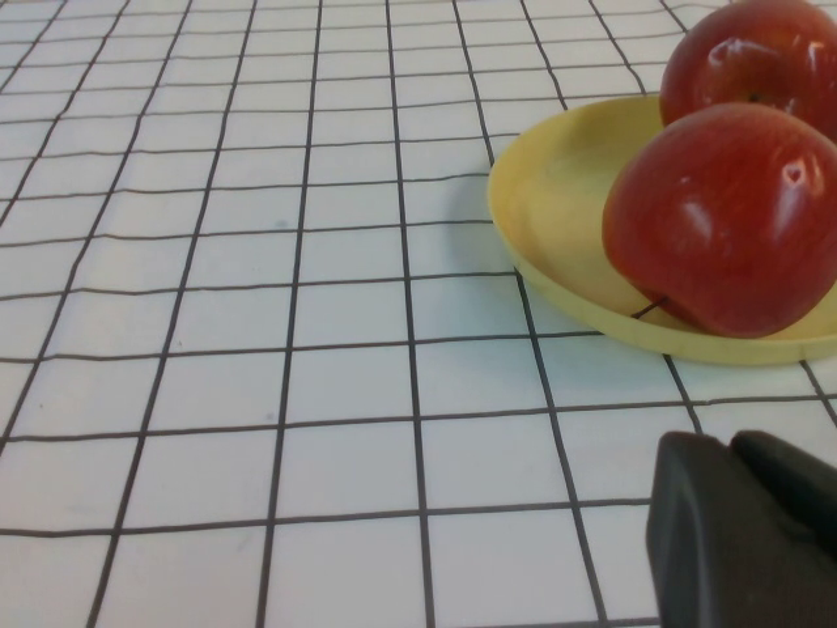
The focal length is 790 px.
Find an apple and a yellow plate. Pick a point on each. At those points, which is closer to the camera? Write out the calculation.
Apple: at (719, 221), depth ≈ 24.5 cm
Yellow plate: at (551, 182), depth ≈ 37.0 cm
Comparison: 24.5 < 37.0
Answer: apple
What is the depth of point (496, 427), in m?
0.268
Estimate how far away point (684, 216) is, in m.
0.251
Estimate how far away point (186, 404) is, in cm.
28.1
